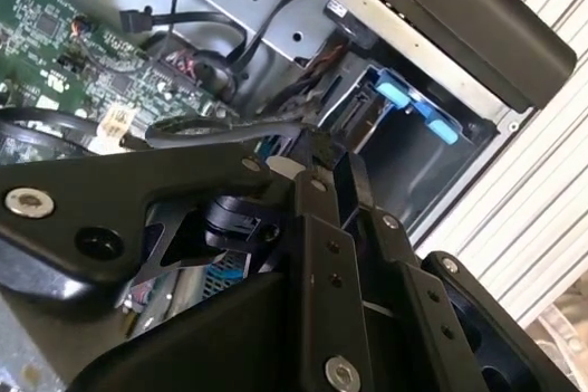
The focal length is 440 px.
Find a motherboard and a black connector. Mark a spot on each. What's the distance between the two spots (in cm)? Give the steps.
Motherboard: at (20, 57), depth: about 30.6 cm
Black connector: at (137, 21), depth: about 27.7 cm
Offset across the image: about 9.5 cm
Depth offset = 30.6 - 27.7 = 2.9 cm
Distance = sqrt(offset across the image^2 + depth offset^2) = sqrt(9.5^2 + 2.9^2) = 9.9 cm
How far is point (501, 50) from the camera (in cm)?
18.7
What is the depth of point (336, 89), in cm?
22.7
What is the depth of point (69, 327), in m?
0.064
